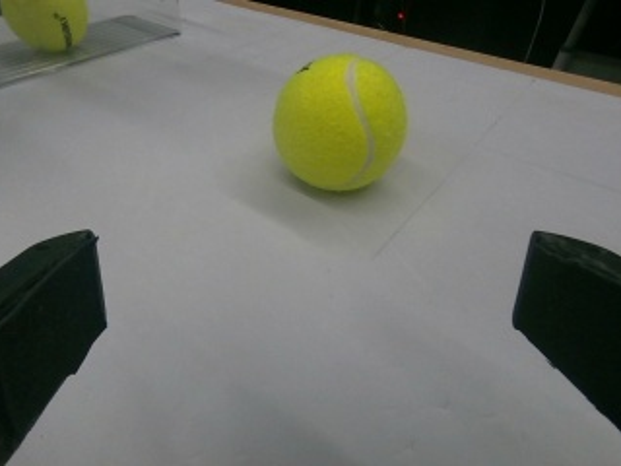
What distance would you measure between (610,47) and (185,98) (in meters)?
1.460

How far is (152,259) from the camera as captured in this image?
0.179 meters

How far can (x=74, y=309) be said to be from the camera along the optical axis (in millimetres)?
73

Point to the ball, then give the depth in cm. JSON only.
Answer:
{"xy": [340, 121], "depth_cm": 18.4}

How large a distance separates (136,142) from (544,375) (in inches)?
9.32

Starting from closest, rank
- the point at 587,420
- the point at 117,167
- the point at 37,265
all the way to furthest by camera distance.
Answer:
the point at 37,265 < the point at 587,420 < the point at 117,167

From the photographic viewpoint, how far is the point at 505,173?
0.254 m

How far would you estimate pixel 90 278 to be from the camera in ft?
0.257

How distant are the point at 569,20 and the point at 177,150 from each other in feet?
4.891

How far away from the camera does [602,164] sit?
10.59 inches

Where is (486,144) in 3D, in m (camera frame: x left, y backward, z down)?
(-0.110, -0.278, -0.056)

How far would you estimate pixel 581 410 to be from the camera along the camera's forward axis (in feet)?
0.475

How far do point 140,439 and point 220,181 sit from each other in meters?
0.138

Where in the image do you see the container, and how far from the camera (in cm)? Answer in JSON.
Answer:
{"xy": [6, 59], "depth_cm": 30.8}

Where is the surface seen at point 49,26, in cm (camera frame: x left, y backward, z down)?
(21.0, -31.8, -16.6)

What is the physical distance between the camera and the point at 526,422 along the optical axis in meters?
0.140

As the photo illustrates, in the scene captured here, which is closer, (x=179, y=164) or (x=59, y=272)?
(x=59, y=272)

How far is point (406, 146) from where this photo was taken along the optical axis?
0.886 ft

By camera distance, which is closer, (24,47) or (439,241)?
(439,241)
